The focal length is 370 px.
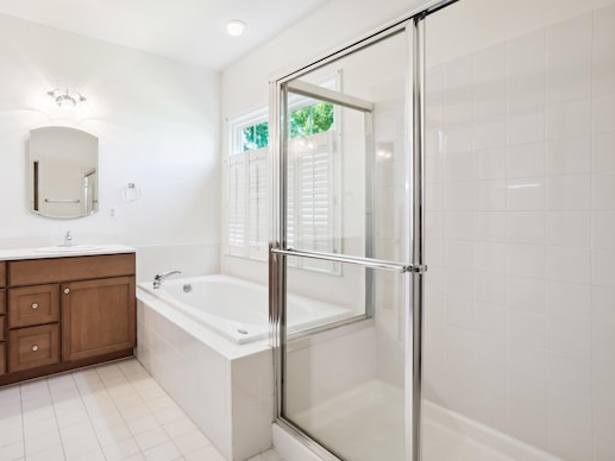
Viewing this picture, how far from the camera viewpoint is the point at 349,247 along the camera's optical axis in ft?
5.65

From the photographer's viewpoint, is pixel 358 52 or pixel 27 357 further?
pixel 27 357

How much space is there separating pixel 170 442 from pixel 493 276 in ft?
5.78

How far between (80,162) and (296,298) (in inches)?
88.4

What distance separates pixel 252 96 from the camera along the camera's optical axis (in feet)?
10.8

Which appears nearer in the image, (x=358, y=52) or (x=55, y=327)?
(x=358, y=52)

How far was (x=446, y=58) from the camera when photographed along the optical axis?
6.44 feet

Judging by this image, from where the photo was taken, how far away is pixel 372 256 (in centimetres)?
149

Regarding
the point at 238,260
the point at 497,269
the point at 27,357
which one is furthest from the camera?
the point at 238,260

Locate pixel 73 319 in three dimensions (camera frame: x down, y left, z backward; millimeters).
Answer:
(613, 1622, -2426)

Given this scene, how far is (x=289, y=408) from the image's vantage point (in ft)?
5.79

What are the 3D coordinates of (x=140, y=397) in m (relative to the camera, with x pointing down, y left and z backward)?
(1.02, 1.02, -2.17)

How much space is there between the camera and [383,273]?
148cm

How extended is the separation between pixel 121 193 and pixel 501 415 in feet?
10.0

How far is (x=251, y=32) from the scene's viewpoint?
2934 millimetres

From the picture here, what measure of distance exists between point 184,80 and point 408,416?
3.35 metres

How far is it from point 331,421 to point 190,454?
0.69 meters

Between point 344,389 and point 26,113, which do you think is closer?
point 344,389

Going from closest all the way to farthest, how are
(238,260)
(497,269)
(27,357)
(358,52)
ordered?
(358,52), (497,269), (27,357), (238,260)

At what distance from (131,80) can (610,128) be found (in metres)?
3.27

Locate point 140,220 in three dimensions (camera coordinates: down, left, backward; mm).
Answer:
(-90, 1489, -3186)

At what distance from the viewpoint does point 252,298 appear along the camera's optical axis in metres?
3.03

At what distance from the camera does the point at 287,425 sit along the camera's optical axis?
174 centimetres
